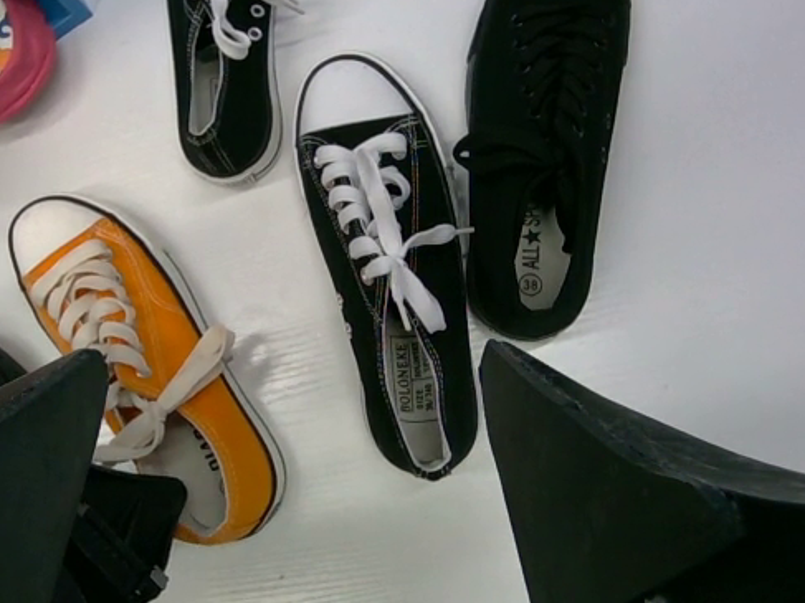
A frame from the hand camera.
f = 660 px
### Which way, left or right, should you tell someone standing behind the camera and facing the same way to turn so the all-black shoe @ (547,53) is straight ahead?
Right

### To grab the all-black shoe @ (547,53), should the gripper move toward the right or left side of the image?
Right

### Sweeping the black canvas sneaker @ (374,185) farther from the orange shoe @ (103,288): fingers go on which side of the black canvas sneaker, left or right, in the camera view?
Left

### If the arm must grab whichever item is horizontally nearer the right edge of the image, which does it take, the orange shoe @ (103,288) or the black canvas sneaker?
The black canvas sneaker

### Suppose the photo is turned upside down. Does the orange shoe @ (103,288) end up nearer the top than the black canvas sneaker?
Yes

